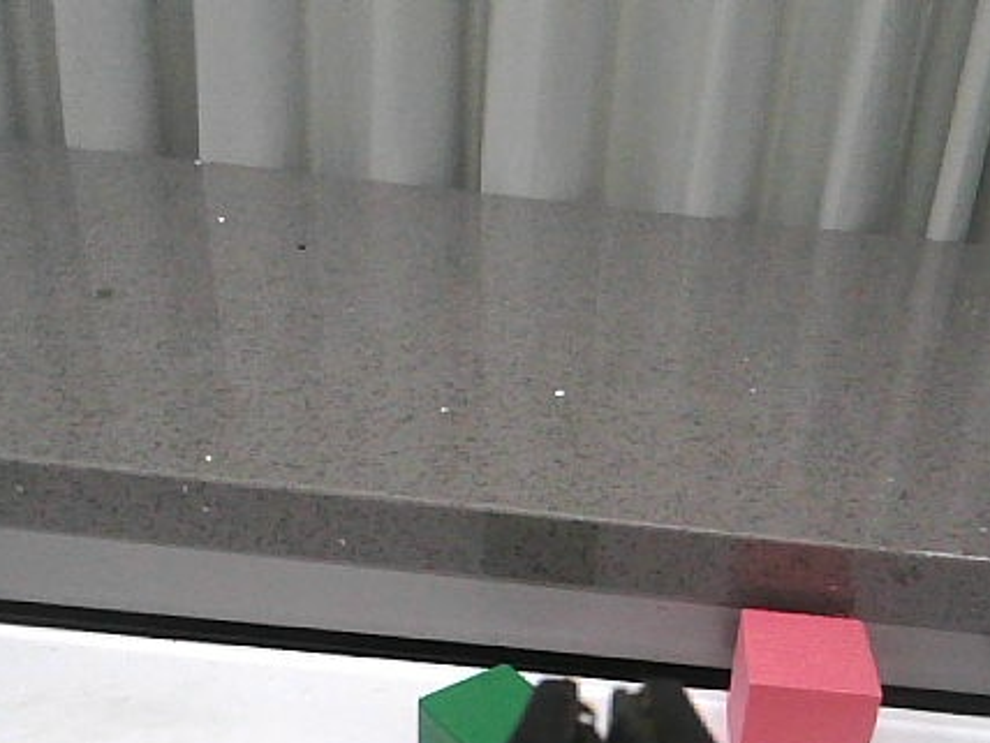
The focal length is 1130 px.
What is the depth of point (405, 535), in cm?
55.9
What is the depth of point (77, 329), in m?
0.70
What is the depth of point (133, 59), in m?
1.07
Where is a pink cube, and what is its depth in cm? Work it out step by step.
Position in the image: (808, 693)
Opposite edges: (730, 696), (877, 710)
Size in the image = sqrt((877 - 730)^2 + (710 - 696)^2) = 148 px
Actual size ≈ 6.7 cm
Distance = focal length * actual size / size in the image = 1130 * 6.7 / 148 = 51.2 cm
